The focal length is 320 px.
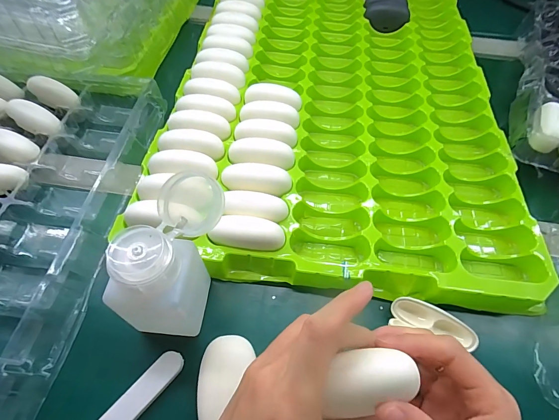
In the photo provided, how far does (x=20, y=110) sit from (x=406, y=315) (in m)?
0.44

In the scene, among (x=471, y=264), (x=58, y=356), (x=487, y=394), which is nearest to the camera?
(x=487, y=394)

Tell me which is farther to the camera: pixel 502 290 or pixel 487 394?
pixel 502 290

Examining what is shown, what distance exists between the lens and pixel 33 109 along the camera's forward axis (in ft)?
1.12

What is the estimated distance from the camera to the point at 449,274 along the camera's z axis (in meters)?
0.27

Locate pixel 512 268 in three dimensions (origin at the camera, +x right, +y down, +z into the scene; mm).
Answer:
(219, 55, 296)

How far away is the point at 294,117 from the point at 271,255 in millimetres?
172

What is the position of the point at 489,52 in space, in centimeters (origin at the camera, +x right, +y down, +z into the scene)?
(33.7, -25.3, 50.7)

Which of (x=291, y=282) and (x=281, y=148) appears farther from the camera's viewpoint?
(x=281, y=148)

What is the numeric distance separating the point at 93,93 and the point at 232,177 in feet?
0.74

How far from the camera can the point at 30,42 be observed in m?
0.30

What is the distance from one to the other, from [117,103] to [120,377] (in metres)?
0.32

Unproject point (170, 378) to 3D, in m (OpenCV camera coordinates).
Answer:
(-0.084, 0.130, 0.242)

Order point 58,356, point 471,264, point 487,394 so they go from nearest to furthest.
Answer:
point 487,394
point 58,356
point 471,264

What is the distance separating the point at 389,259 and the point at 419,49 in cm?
32.7

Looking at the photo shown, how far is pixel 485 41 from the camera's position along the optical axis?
1.694 ft

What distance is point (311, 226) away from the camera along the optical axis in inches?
12.30

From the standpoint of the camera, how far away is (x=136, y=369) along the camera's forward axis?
25.2cm

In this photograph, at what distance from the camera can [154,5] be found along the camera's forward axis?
17.31 inches

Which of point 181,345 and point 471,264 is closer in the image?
point 181,345

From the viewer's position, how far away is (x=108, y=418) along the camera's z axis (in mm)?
225

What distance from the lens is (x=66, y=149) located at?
34.9 centimetres

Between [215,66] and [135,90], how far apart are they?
0.10m
